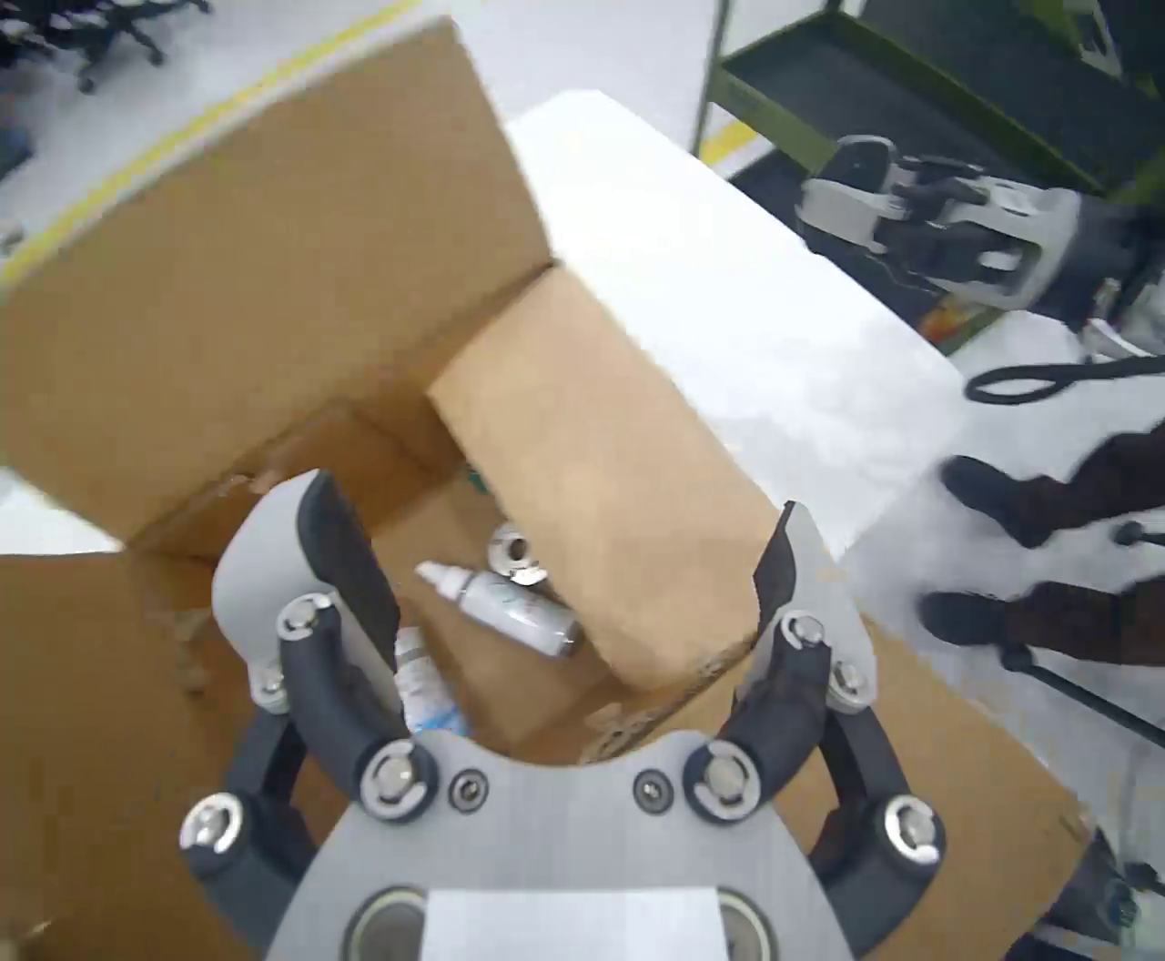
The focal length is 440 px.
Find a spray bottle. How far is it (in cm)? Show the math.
Location: (501, 607)
Endpoints: (486, 625), (508, 580)
Size in pixels = √((508 - 486)² + (625 - 580)²) = 50 px
Physical size ≈ 3.8 cm
Distance = focal length × physical size / size in pixels = 440 × 3.8 / 50 = 33.4 cm
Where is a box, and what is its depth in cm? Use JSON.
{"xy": [257, 274], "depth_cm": 21.1}
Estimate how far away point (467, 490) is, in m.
0.392
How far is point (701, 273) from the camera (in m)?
0.442
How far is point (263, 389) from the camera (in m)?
0.233
